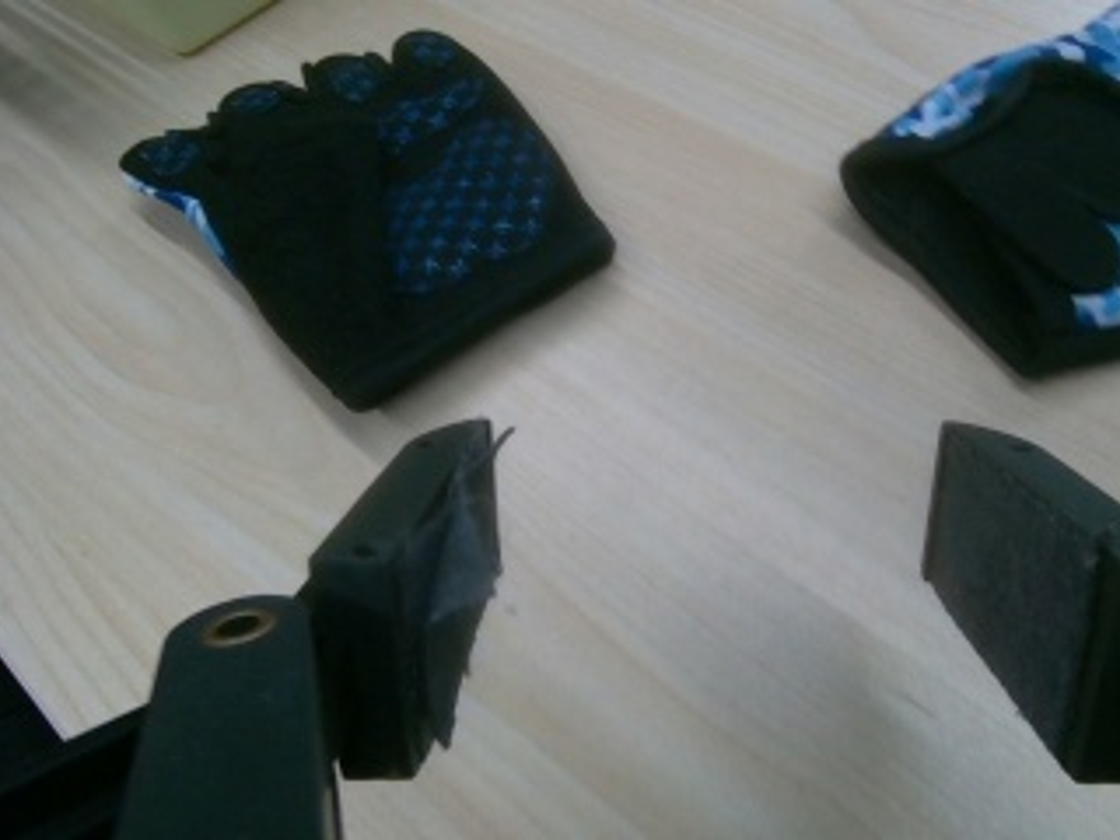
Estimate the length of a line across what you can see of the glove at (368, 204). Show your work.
True size ≈ 7.7 cm
Edge pixels: (244, 281), (522, 111)
Size in pixels = sqrt((522 - 244)^2 + (281 - 111)^2) = 326 px
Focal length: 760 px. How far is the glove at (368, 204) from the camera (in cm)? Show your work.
Depth = focal length * true size / size in pixels = 760 * 7.7 / 326 = 18.0 cm
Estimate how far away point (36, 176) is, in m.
0.211
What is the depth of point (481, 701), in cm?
13.2
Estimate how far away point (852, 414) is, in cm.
15.4
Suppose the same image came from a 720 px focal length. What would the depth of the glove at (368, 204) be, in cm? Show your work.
Depth = focal length * true size / size in pixels = 720 * 7.7 / 326 = 17.0 cm
